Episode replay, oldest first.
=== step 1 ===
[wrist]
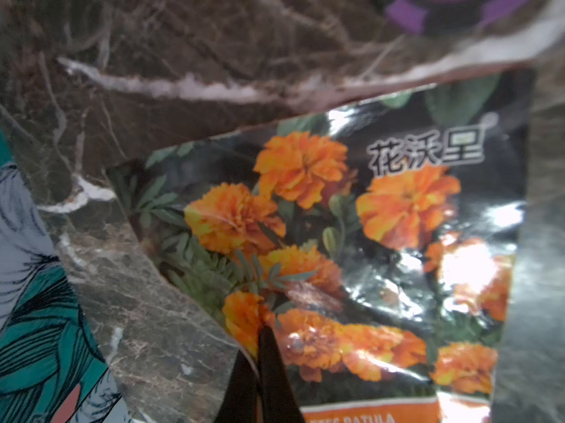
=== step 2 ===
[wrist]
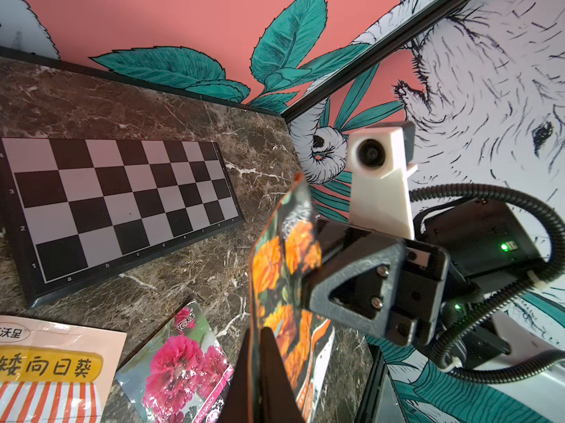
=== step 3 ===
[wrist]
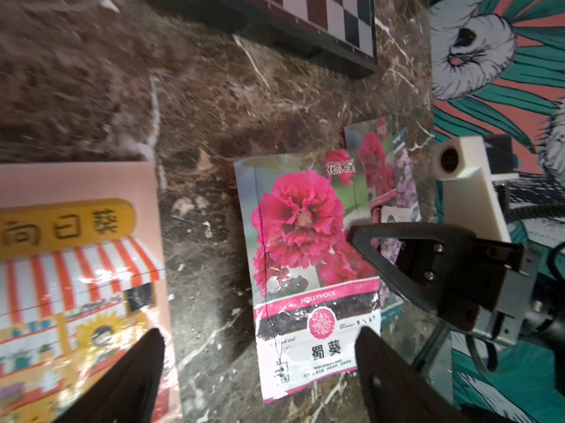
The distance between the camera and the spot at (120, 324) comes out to 133 millimeters.
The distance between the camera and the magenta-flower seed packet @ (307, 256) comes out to 182 millimeters.
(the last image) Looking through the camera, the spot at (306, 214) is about 180 millimeters away.
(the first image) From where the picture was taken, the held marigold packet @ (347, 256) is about 83 millimeters away.
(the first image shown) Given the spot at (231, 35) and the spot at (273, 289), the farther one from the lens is the spot at (273, 289).
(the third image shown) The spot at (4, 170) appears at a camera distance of 98 millimeters.
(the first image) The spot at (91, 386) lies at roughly 204 millimeters from the camera.
